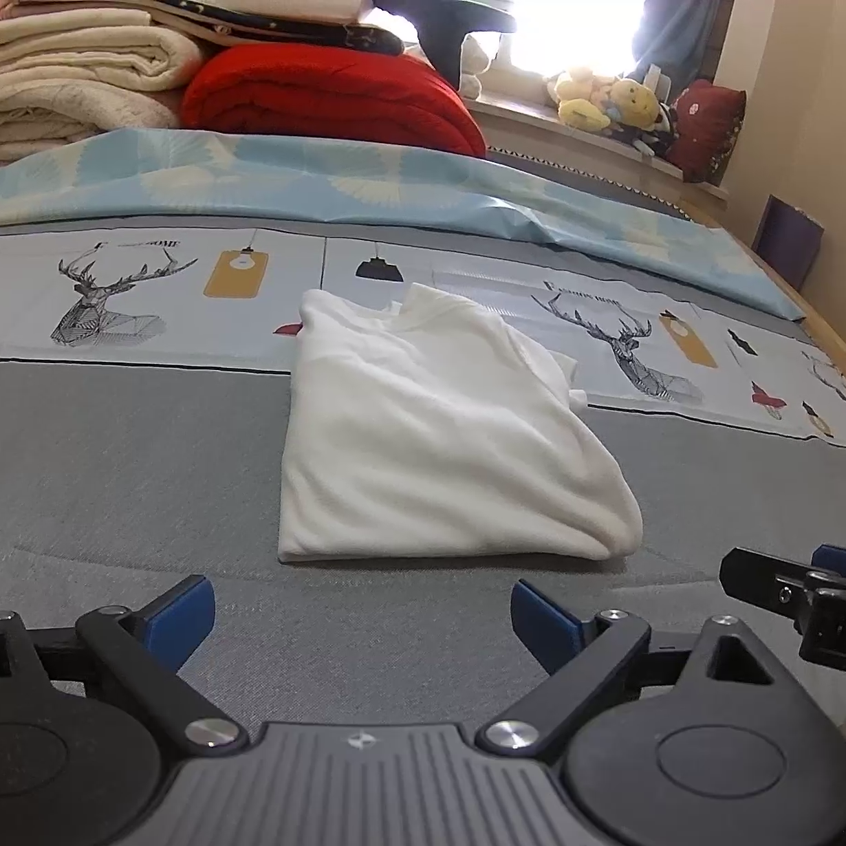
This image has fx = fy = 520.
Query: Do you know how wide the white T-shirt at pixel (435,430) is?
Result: Close to 0.209 meters.
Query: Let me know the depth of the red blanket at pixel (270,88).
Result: Its depth is about 0.708 meters.
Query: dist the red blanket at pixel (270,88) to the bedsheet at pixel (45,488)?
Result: About 0.774 meters apart.
